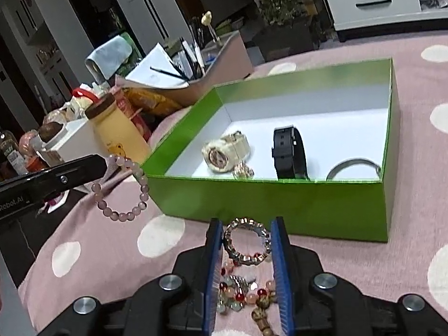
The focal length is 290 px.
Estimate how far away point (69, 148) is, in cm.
46.0
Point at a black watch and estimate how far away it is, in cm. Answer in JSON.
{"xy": [288, 151], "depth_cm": 27.4}
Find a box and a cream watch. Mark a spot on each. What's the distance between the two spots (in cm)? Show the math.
Box: at (343, 110), depth ≈ 38.0 cm
Cream watch: at (223, 153), depth ≈ 36.6 cm
Gap across the image ≈ 17.1 cm
Depth gap = 38.0 - 36.6 = 1.4 cm
Straight-line distance = √(gap across the image² + depth gap²) = √(17.1² + 1.4²) = 17.2 cm
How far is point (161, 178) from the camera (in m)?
0.293
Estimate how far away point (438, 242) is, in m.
0.191
